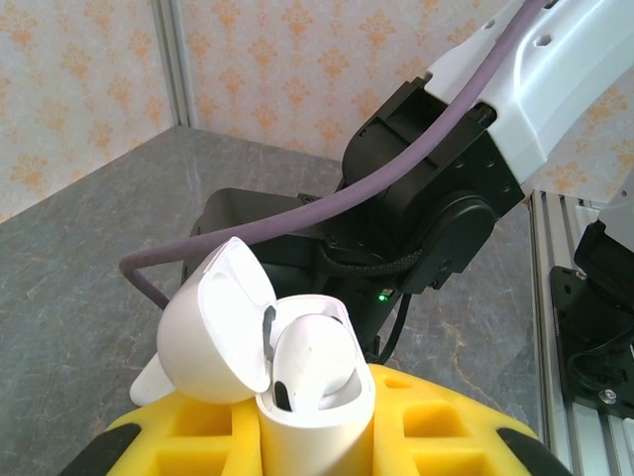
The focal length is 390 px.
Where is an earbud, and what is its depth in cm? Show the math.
Location: (315, 351)
Edges: (272, 362), (355, 362)
Span in pixels = 355 - 272 = 83 px
Physical span ~ 1.4 cm
Distance = focal length * physical span / span in pixels = 390 * 1.4 / 83 = 6.6 cm
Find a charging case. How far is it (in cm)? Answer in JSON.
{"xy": [214, 336], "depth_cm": 5.7}
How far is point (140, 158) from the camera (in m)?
0.708
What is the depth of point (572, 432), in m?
0.349
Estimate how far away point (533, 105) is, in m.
0.165
